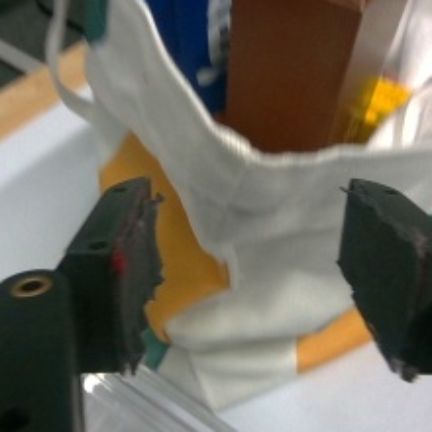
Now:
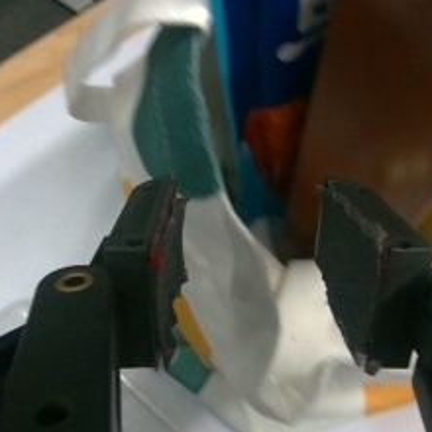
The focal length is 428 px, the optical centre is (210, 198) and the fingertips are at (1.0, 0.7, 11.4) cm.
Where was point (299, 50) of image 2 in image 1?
[212, 77]
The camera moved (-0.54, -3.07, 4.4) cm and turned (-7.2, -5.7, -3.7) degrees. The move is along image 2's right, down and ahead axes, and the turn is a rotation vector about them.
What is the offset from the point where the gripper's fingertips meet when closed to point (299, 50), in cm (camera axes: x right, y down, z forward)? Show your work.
Same point in image 1: (212, 77)
Lens distortion: small
With the camera's turn undone = (212, 77) rotated by (7.2, 5.7, 3.7) degrees = (266, 17)
Shift in x = 266 - 299 = -33 px
Pixels from centre = 266 - 210 = 56 px
Depth = (focal length * move right - pixels from centre * move ahead) / shift = (428 * (-0.54) - 56 * 4.4) / (-33) = (-231.12 - 246.4) / (-33) = -477.52 / (-33) = 14.5 cm
Right of the camera = (x - centre x) * depth / focal length = (299 - 210) * 14.5 / 428 = 3.0 cm
Down from the camera = (y - centre y) * depth / focal length = (50 - 198) * 14.5 / 428 = -5.0 cm
Offset = (right, down, depth) - fingertips = (3.0, -5.0, 14.5) - (1.0, 0.7, 11.4) = (2.0, -5.7, 3.1) cm
Between the fingers? no
